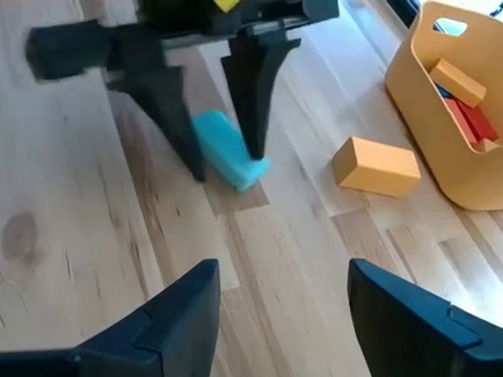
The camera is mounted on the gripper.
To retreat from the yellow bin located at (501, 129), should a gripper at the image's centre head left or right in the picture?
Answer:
Left
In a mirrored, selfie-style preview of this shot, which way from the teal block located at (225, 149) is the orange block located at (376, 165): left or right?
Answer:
Left
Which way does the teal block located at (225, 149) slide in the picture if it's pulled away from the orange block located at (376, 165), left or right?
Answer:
Left
